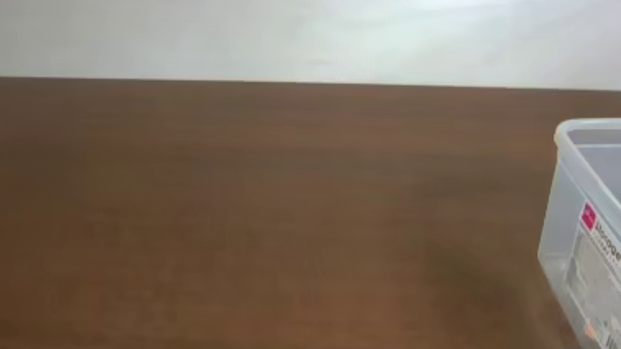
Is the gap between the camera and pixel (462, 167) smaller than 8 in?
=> Nope.
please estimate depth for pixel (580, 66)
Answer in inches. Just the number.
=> 23.3
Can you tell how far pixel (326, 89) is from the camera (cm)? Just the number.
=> 61.6
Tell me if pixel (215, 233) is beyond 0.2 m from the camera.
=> Yep.
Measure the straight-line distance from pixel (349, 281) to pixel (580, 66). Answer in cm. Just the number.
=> 40.9
